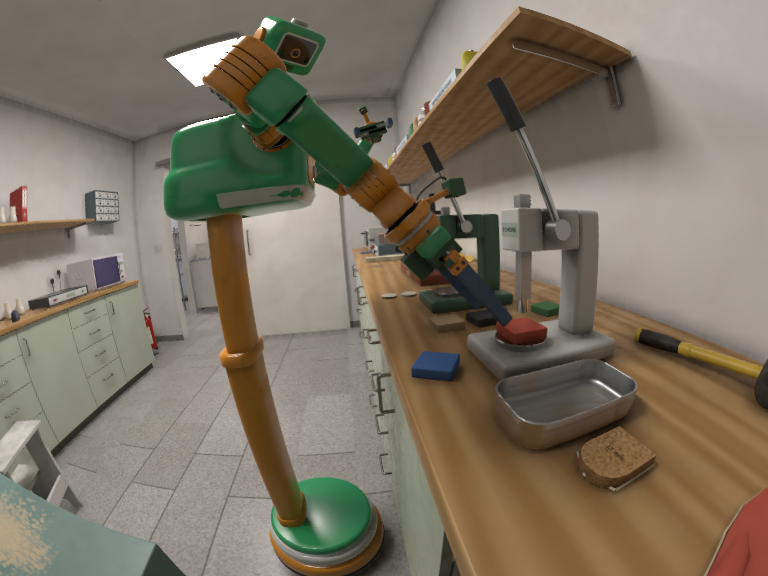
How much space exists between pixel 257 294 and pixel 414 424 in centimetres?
315.5

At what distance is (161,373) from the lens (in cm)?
227.7

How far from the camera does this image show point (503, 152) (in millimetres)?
1108

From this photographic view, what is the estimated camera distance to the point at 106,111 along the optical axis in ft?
5.602

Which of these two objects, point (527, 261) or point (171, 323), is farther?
point (171, 323)

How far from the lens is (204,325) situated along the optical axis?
3.758 metres

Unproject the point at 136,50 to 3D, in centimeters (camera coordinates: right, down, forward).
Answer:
(-167.6, -160.9, 114.8)

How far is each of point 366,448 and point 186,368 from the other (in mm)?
2006

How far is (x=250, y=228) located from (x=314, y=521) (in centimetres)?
286.5

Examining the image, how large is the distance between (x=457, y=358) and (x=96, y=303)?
8.559 feet

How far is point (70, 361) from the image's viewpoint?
1274mm

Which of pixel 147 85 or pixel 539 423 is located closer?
pixel 539 423

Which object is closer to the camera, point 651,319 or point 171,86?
point 651,319

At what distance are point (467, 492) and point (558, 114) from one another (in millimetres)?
983

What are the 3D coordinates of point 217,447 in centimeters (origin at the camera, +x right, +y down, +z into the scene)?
(-93.6, 89.7, 139.9)

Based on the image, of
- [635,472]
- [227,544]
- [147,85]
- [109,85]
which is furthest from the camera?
[147,85]

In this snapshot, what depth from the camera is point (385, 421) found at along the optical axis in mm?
1028

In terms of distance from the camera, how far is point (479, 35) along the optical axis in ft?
3.388

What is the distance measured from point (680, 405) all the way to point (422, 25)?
2.414m

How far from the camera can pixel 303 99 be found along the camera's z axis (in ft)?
0.863

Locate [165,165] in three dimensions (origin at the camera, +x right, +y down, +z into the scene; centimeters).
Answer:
(-253.6, -142.2, 275.7)

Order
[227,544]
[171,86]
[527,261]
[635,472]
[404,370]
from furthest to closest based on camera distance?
1. [171,86]
2. [227,544]
3. [404,370]
4. [527,261]
5. [635,472]

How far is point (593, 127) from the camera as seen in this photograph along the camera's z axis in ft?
1.988
